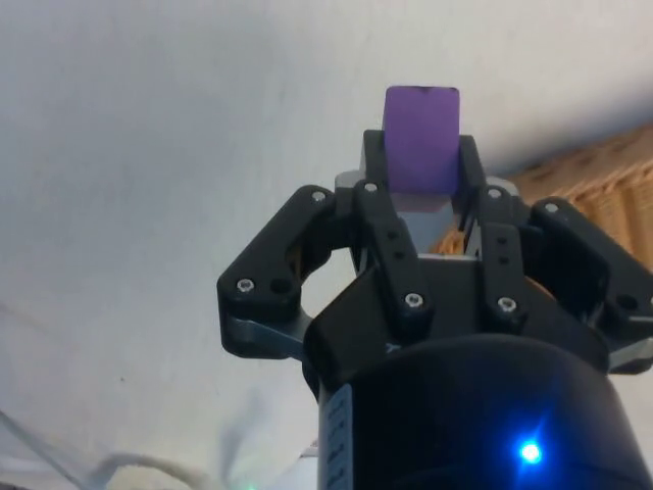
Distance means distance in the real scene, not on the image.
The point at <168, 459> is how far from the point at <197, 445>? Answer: 4.3 cm
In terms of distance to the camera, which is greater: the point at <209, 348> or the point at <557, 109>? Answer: The point at <209, 348>
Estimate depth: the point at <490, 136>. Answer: 41.3 cm
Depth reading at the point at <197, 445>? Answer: 65.3 cm
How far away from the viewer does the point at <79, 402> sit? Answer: 60.5 cm
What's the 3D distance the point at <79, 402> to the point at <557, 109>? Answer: 49.8 cm
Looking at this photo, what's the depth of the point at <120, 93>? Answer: 39.5 cm
